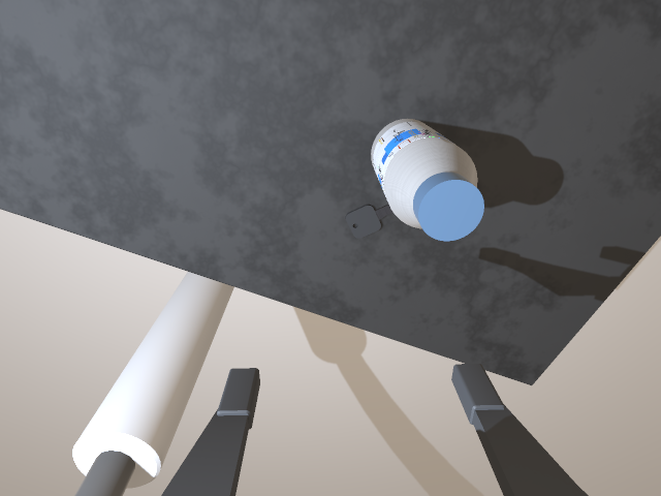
[request] how far away is the key at <367, 219> from the bottle at <428, 180>
[reply] about 12.4 cm
[request] Depth estimate for the bottle at <428, 180>, please.
[reply] about 18.2 cm
[request] the camera and the key at <367, 219> less than 10 cm apart? (Y/N)
[reply] N
